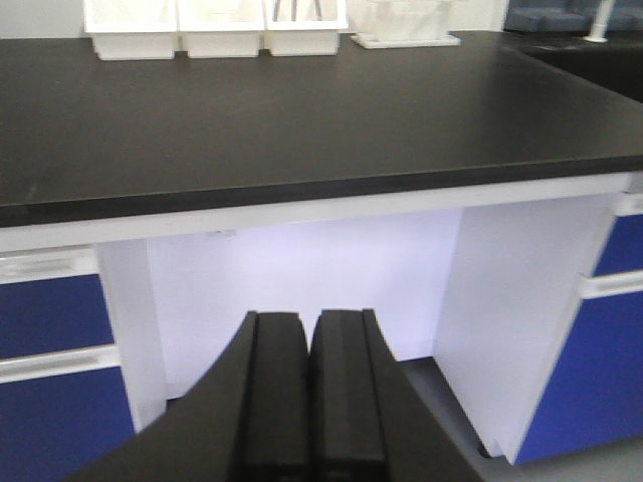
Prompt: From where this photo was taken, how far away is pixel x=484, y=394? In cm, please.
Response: Its depth is about 107.0 cm.

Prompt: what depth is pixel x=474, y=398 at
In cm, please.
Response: I'd say 111.8 cm.

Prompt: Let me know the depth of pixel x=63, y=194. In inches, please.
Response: It's roughly 19.3 in from the lens.

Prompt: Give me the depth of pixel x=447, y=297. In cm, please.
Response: Maybe 119.4 cm.

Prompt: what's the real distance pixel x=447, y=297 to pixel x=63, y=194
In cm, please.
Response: It comes to 93.3 cm.

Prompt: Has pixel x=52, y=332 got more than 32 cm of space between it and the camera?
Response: yes

